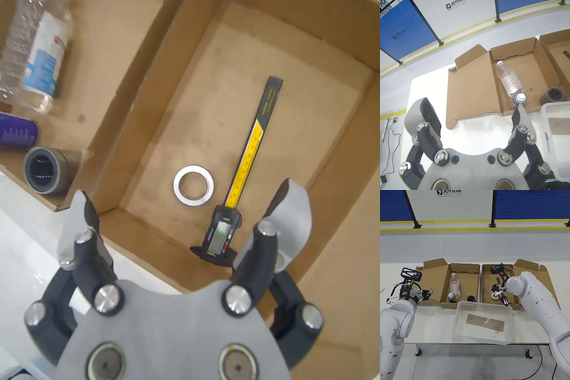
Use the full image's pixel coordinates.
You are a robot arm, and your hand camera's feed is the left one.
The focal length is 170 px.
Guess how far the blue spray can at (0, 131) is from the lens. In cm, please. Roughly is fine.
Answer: 20 cm.
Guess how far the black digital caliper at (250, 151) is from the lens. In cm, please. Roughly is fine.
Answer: 20 cm.
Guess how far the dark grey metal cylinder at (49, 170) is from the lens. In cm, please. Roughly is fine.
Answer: 19 cm.
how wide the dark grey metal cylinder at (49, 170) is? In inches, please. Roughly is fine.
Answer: 2 in
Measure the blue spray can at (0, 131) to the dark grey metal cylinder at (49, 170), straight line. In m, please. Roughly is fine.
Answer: Roughly 0.09 m.
